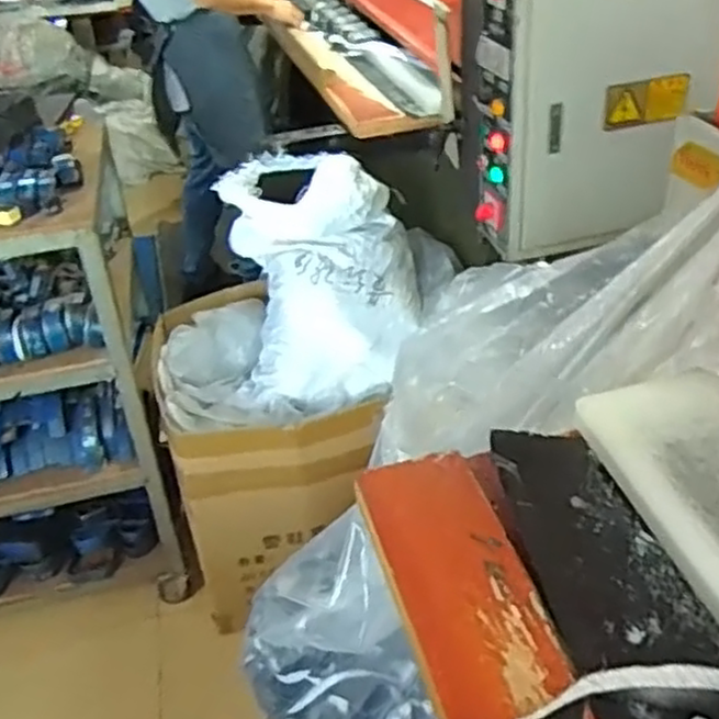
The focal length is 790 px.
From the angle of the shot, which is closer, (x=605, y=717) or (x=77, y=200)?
(x=605, y=717)

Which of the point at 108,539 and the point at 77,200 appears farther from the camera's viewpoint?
the point at 108,539

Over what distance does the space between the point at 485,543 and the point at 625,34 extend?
916 millimetres

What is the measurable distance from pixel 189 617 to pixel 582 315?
1.294 m

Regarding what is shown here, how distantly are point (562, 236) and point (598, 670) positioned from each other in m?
0.967

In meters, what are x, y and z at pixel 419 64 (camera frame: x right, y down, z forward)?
(0.148, -0.721, 1.883)

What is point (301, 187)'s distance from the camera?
1.683 m

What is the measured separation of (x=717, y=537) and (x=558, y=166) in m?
0.824

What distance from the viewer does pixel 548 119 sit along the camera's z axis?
1284 millimetres

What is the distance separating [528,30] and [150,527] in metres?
1.305

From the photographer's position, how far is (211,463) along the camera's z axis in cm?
158.5

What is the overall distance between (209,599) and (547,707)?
1.349 metres

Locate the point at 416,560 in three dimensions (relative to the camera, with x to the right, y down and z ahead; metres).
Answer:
(0.052, 0.179, 0.728)

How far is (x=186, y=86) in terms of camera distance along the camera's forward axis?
2269 millimetres

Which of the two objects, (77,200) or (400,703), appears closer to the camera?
(400,703)

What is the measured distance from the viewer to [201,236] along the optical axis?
8.802 feet

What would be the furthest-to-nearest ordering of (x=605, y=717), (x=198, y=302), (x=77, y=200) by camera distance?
(x=198, y=302), (x=77, y=200), (x=605, y=717)

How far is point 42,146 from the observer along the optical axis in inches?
61.55

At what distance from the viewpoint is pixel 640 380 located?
0.886 metres

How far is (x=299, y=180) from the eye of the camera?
176.1 cm

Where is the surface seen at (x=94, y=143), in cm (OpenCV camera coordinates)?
(-58.7, -48.4, 175.1)

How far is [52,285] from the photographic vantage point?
5.529 feet

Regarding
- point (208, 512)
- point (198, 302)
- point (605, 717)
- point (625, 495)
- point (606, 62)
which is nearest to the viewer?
point (605, 717)
